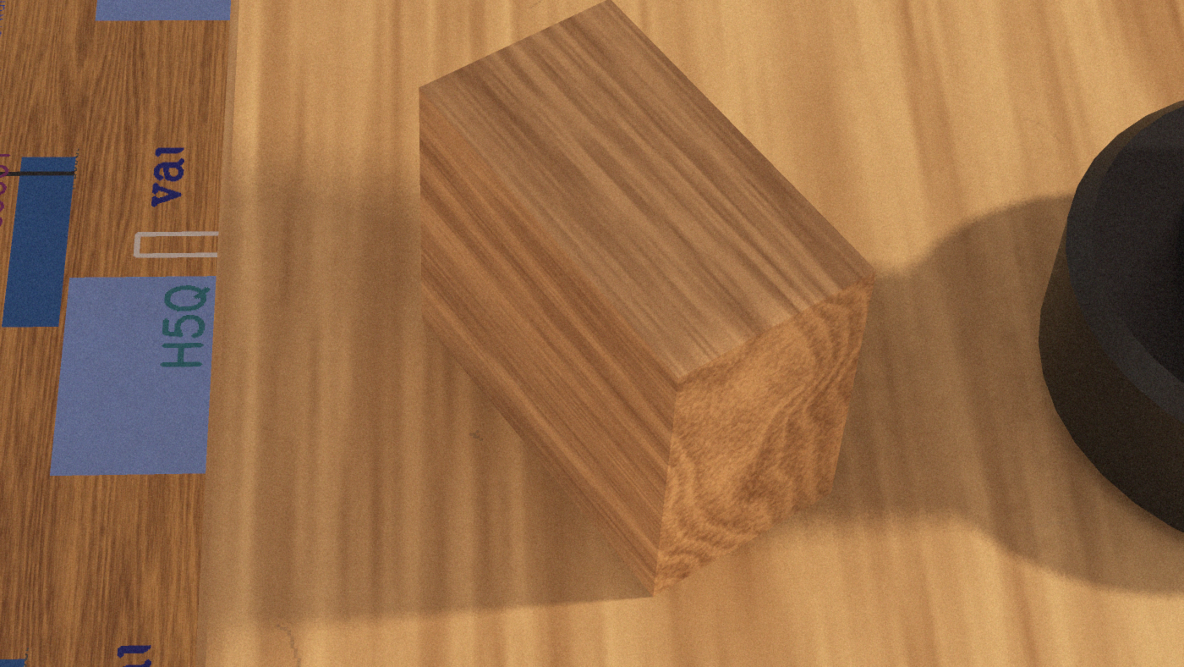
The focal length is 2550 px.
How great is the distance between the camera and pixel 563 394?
44.0 cm

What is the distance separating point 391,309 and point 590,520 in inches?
2.39

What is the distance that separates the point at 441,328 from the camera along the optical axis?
0.476m

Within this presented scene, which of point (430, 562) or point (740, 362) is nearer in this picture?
point (740, 362)

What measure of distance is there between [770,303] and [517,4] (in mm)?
151

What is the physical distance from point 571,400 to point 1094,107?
0.150 meters

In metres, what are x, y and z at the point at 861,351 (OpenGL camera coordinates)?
(0.051, -0.003, -0.483)

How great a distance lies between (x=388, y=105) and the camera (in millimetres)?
517

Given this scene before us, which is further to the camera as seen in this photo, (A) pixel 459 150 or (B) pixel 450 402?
(B) pixel 450 402

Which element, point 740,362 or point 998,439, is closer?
point 740,362

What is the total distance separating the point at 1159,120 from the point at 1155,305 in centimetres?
4.5

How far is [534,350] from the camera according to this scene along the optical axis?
442 millimetres

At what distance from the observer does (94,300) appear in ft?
4.133

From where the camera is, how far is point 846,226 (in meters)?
0.502

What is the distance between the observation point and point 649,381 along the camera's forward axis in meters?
0.407

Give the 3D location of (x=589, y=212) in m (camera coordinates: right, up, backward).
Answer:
(0.000, 0.020, -0.418)

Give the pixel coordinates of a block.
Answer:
[637, 291]

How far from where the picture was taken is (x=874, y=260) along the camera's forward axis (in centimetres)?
49.7
